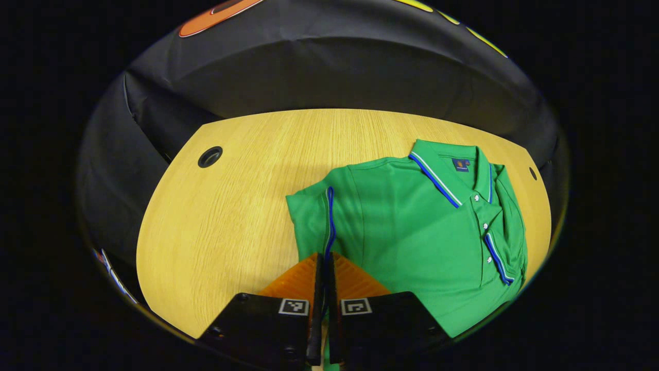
can see the wooden table - yes
measured depth of the spot at pixel (344, 97) - 26.7 cm
pixel of the small dark label - (461, 164)
the spot at pixel (329, 155) camera range - 22.4 cm
